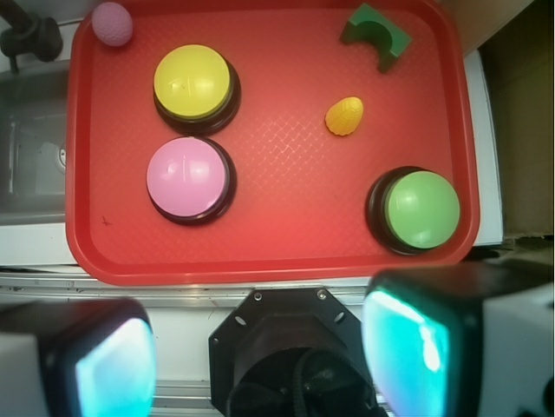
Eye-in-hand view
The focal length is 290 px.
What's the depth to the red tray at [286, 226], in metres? 0.29 metres
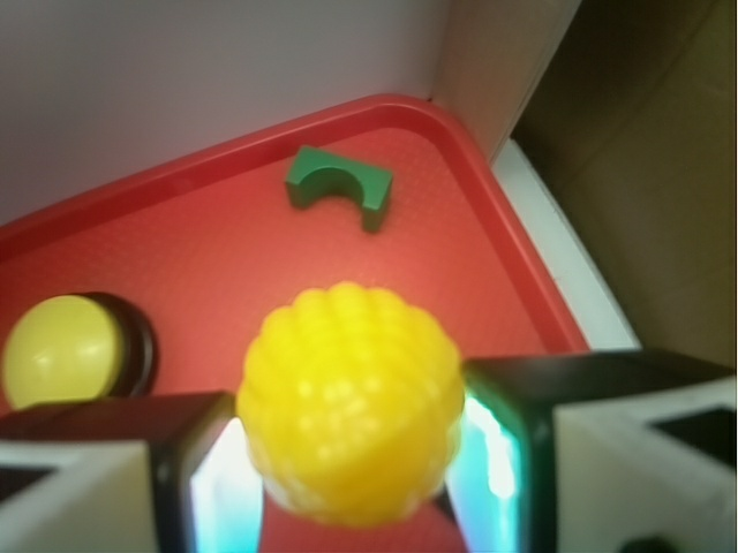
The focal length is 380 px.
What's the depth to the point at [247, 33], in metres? 0.20 metres
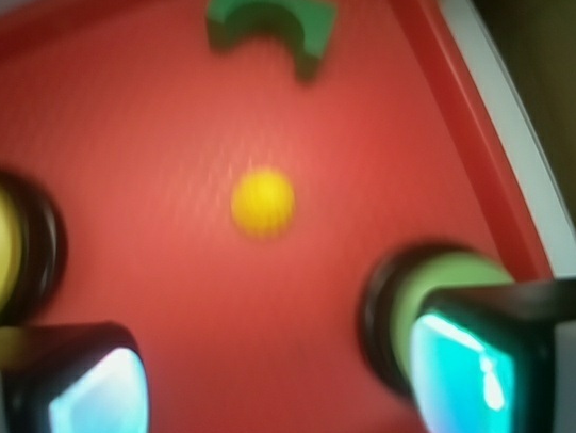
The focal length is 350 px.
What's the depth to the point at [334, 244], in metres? 0.19 metres
